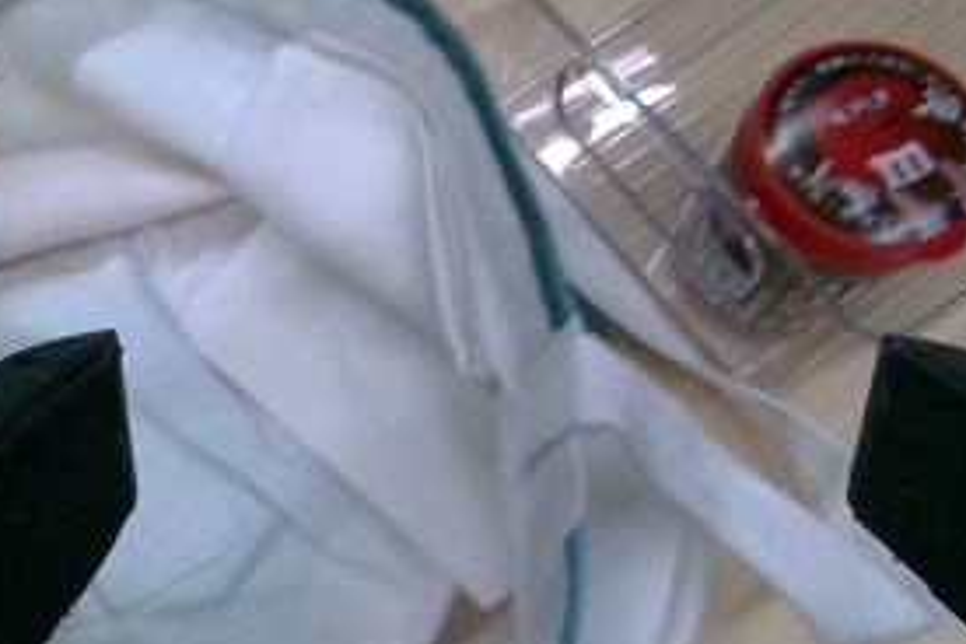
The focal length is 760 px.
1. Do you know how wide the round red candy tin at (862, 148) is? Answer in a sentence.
It's about 7 cm across.
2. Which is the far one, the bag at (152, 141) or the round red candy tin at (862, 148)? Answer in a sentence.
My answer is the bag.
